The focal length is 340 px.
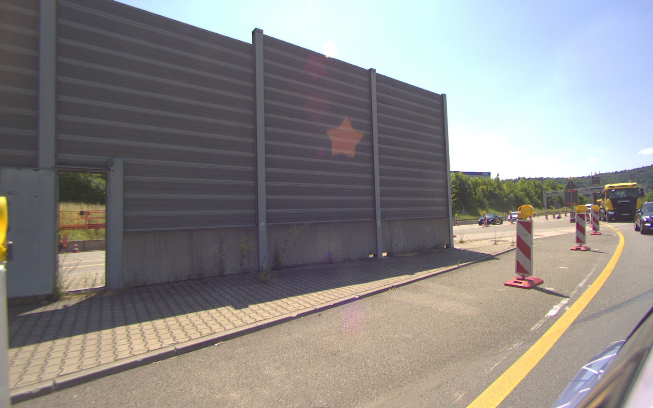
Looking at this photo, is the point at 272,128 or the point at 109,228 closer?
the point at 109,228

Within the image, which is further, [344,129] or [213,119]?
[344,129]

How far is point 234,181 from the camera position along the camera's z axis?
777 cm

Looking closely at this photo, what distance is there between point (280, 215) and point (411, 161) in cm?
553

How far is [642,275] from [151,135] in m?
10.8

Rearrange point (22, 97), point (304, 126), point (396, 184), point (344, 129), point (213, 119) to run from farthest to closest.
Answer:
point (396, 184), point (344, 129), point (304, 126), point (213, 119), point (22, 97)

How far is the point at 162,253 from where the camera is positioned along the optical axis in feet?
22.0

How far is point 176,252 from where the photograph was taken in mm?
6842

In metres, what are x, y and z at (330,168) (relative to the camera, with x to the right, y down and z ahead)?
(0.22, -0.85, 9.55)

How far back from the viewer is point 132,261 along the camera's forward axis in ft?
20.8

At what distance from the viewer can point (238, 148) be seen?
7872 millimetres

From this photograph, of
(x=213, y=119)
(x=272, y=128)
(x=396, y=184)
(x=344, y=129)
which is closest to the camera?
(x=213, y=119)

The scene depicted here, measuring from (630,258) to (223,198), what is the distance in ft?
37.4

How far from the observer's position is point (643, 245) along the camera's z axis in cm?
1244

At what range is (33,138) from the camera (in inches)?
223

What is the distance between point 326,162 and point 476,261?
4806 millimetres

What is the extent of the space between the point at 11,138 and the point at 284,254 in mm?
5514

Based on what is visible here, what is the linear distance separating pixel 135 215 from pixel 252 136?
3036mm

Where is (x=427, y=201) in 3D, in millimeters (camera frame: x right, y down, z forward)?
(3779, 34, 12154)

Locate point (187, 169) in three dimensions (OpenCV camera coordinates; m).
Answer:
(-2.86, -0.63, 7.15)

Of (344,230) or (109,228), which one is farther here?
(344,230)

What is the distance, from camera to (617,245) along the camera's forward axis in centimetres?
1222

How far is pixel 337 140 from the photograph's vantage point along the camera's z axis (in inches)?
384
